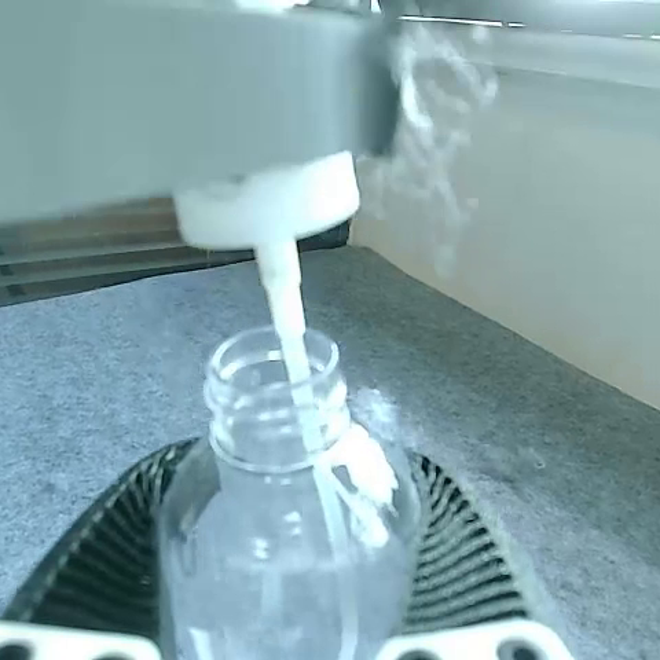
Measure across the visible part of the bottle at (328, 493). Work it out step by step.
Real span ≈ 4.3 cm
Endpoints: (167, 493), (417, 493)
Span in the image = 417 - 167 = 250 px
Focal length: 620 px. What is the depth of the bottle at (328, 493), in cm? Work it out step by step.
Depth = focal length × real span / span in the image = 620 × 4.3 / 250 = 10.7 cm
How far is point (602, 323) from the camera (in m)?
0.549
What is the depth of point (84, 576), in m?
0.086
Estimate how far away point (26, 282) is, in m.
0.684
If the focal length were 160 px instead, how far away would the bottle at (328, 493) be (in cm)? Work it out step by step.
Depth = focal length × real span / span in the image = 160 × 4.3 / 250 = 2.8 cm
